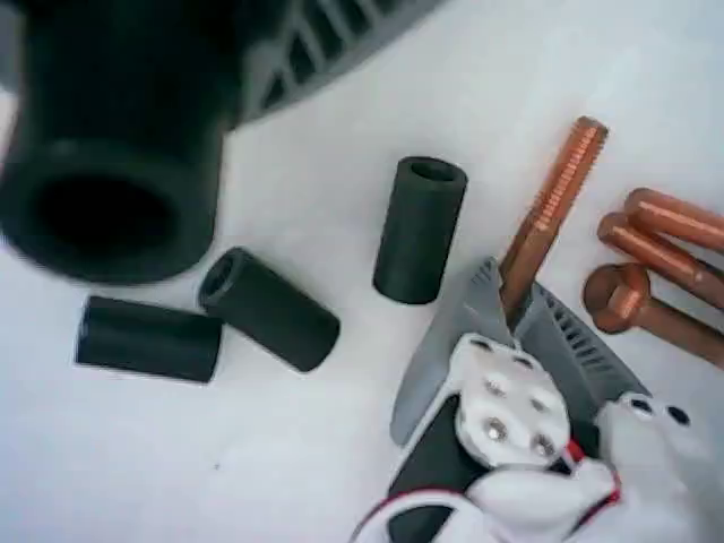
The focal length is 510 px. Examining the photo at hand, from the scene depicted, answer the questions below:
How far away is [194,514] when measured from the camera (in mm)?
223

